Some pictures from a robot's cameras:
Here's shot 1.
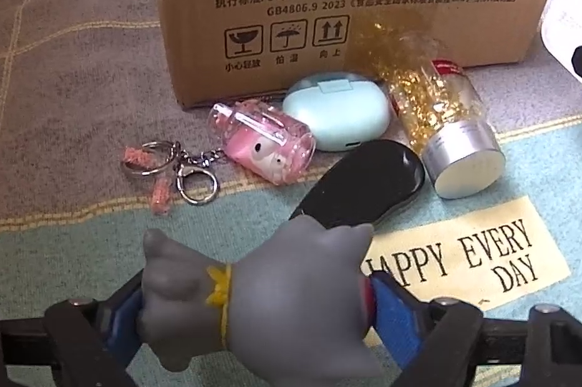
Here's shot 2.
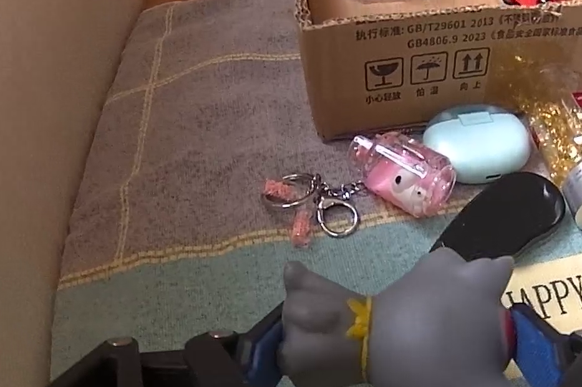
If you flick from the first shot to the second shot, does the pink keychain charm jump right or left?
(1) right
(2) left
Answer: (1)
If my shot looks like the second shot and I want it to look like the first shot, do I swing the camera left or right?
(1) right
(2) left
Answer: (1)
